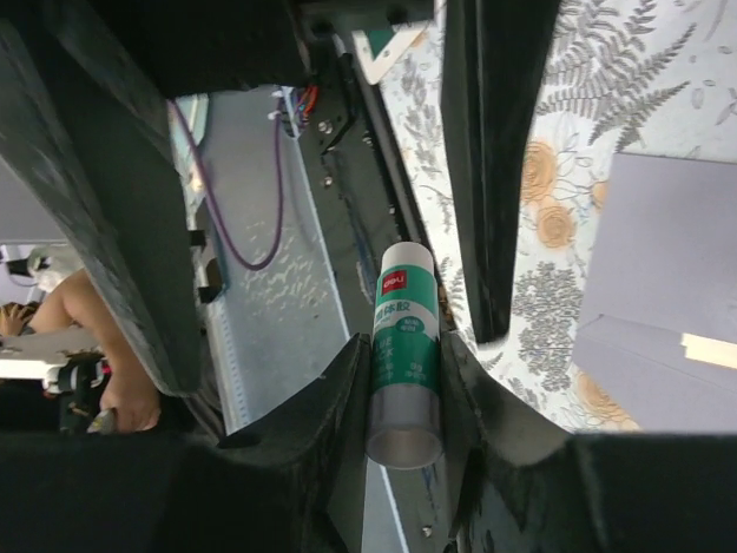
**Question:** I want the one farther from the camera, point (218, 214) or point (571, 429). Return JSON.
**Answer:** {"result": "point (218, 214)"}

**Question:** I want the one farther from the camera, point (574, 406) or point (370, 448). Return JSON.
**Answer:** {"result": "point (574, 406)"}

**Question:** I want the one farther from the camera, point (73, 355) or point (0, 101). Return JSON.
**Answer:** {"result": "point (73, 355)"}

**Question:** Point (327, 155) is how far from the camera? I need it in centimetres. Round it. Return JSON.
**Answer:** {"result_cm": 55}

**Question:** How far does point (218, 214) sit from point (370, 448)? I need it in centimetres. Round it. Return JSON.
**Answer:** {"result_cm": 77}

